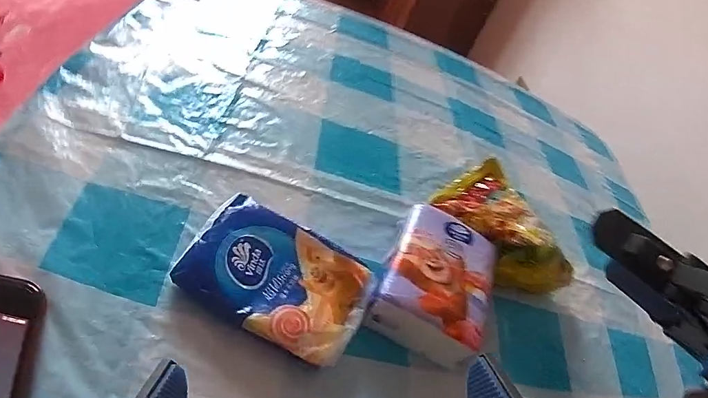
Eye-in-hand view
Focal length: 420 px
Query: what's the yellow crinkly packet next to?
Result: it's next to the light purple pack with the cartoon character on it.
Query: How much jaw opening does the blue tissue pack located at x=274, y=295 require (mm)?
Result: 79
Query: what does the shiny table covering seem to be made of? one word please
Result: plastic
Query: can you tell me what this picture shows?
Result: a few small colorful packets, including a blue and orange vinda one, lie on a blue and white checkered tablecloth, with part of a phone at the left edge.
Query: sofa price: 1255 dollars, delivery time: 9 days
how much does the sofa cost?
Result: 1255 dollars
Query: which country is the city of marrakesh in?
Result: morocco
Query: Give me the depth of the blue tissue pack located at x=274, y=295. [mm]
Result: 172
